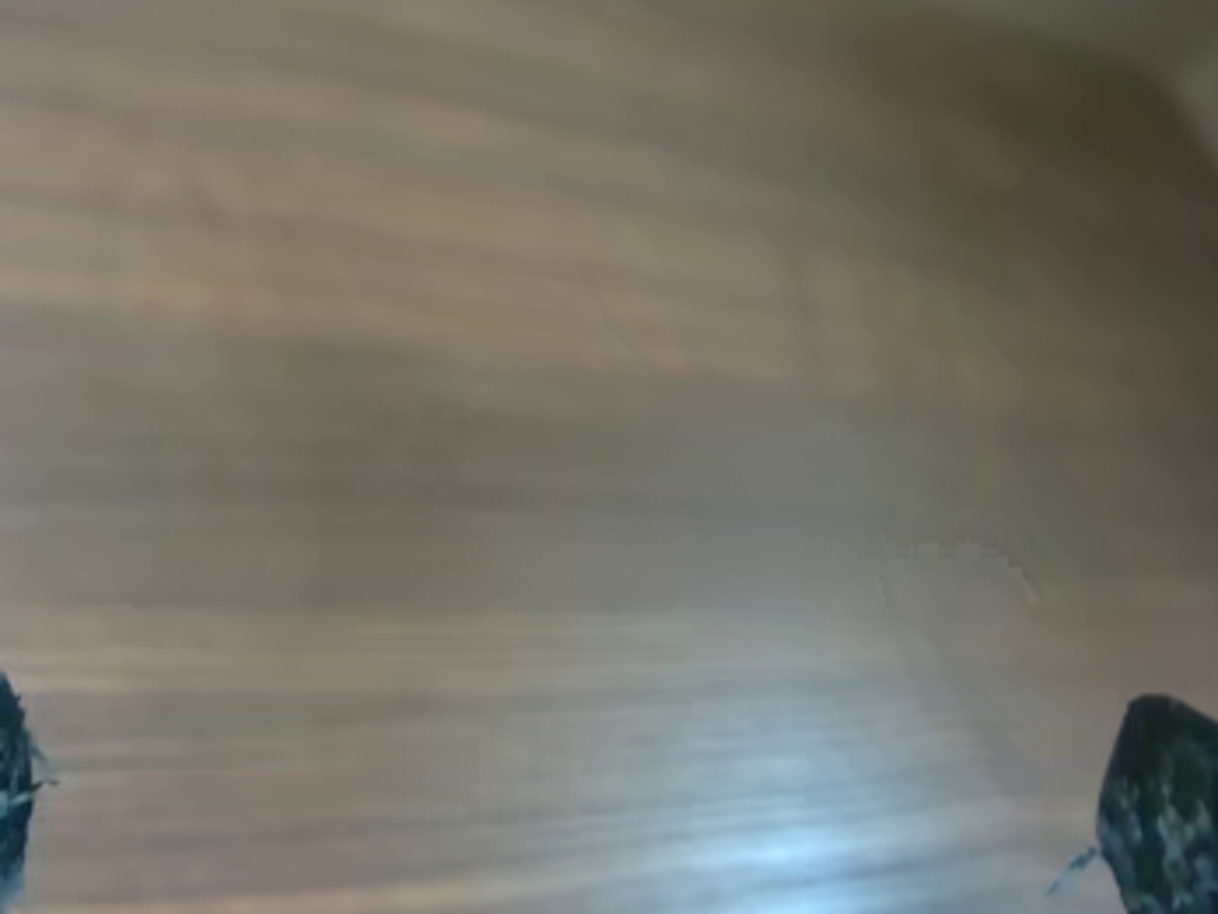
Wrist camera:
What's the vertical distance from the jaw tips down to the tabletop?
The tips are 32.1 centimetres up.

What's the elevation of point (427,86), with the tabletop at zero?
It's 0.0 centimetres up.

